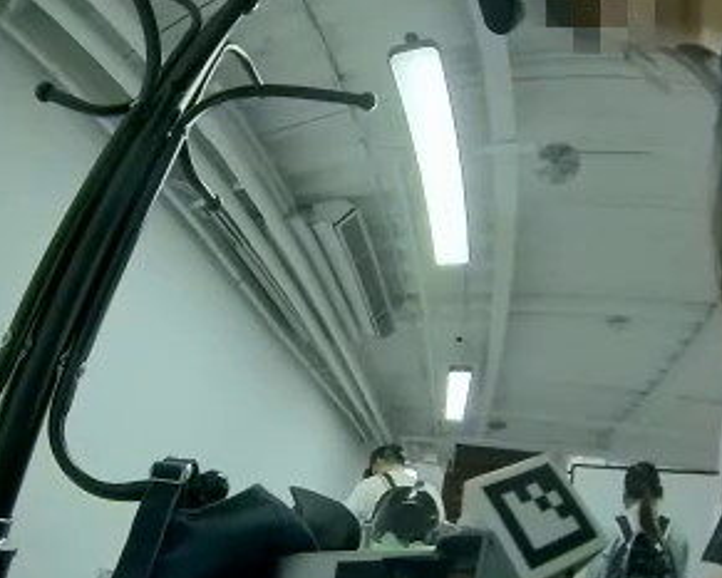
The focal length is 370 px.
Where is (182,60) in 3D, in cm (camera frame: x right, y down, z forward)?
(-15.3, -24.3, 34.9)

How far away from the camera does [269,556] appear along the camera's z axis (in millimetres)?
184

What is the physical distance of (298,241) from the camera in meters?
2.41

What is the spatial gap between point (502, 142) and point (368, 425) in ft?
11.95

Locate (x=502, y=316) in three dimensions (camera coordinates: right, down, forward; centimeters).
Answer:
(101.3, 16.2, 290.1)

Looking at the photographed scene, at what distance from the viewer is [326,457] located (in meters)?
3.94

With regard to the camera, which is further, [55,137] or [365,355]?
[365,355]

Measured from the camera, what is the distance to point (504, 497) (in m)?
0.20

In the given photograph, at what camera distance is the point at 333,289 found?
9.153 feet

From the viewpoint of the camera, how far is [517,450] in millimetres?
5118

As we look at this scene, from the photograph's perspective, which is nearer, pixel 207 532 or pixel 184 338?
pixel 207 532

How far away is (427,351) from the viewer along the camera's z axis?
11.267 ft

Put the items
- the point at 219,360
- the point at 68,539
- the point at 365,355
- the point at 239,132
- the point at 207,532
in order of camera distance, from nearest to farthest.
the point at 207,532
the point at 68,539
the point at 239,132
the point at 219,360
the point at 365,355

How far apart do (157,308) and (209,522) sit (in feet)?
6.10

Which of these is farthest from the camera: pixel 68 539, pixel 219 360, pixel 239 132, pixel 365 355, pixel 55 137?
pixel 365 355

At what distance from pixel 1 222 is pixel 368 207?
1.99 m

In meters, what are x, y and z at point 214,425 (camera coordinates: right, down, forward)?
(-0.862, 0.823, 2.088)

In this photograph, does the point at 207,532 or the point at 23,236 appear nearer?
the point at 207,532

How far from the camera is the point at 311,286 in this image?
2618 millimetres

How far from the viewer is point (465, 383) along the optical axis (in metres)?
3.45

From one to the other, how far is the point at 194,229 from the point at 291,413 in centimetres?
183.2

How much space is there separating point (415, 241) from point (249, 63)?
6.176 ft

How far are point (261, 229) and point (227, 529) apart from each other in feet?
7.19
